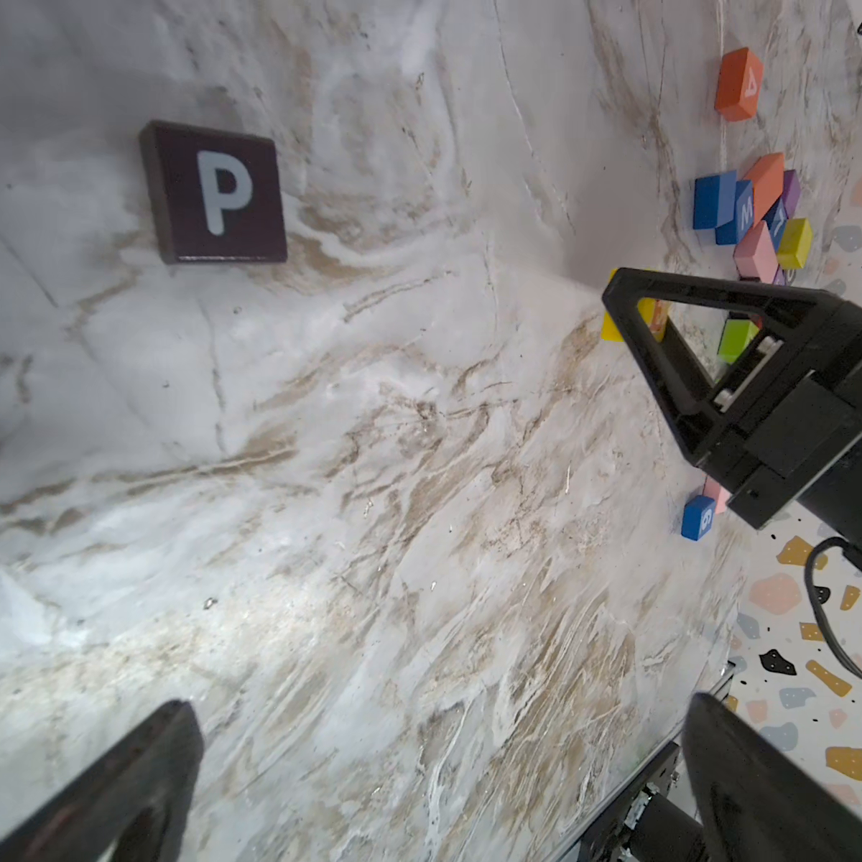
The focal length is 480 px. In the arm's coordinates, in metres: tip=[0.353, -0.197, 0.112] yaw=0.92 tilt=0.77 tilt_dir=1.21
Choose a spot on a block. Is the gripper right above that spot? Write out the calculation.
Block: at (743, 73)
Spot straight below the gripper: (245, 549)
Error right in the picture ≈ 0.317 m
Error up in the picture ≈ 0.203 m
Picture right, in the arm's axes = (cos(yaw), sin(yaw)) = (cos(0.92), sin(0.92)) = (0.606, 0.796)
Picture up, in the arm's axes = (-sin(yaw), cos(yaw)) = (-0.796, 0.606)
Move = error right * picture right + error up * picture up = 0.317 * (0.606, 0.796) + 0.203 * (-0.796, 0.606) = (0.031, 0.375) m
Goal = tip + move = (0.353, -0.197) + (0.031, 0.375) = (0.384, 0.178) m
Length of the move = sqrt(0.031^2 + 0.375^2) = 0.376 m
Lined up (within 0.02 m)? 0.376 >= 0.02, so no
